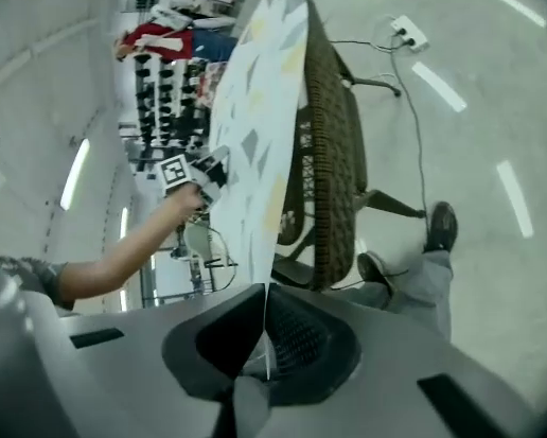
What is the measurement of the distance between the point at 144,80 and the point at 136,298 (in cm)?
607.4

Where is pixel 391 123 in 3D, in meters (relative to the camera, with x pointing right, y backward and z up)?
(0.566, -0.589, 0.436)

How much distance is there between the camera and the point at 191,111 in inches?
102.58

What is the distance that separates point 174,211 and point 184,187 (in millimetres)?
60

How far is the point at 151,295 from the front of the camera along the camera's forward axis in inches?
178.78

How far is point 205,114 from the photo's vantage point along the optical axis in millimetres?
2740

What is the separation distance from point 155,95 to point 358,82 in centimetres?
343.5

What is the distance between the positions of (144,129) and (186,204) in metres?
3.899

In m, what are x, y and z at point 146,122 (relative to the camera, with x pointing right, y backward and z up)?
(-2.662, -2.443, 2.010)

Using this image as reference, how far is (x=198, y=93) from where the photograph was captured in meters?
1.358

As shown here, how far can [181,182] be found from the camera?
1.023 ft

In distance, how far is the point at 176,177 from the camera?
1.003ft

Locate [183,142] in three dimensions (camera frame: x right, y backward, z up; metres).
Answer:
(-2.131, -3.232, 1.809)

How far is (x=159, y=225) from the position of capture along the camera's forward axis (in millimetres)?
304

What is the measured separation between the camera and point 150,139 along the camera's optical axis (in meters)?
2.801

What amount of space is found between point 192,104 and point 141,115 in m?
1.123

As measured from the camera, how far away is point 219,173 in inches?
17.18

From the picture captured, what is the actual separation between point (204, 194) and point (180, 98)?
10.880 ft
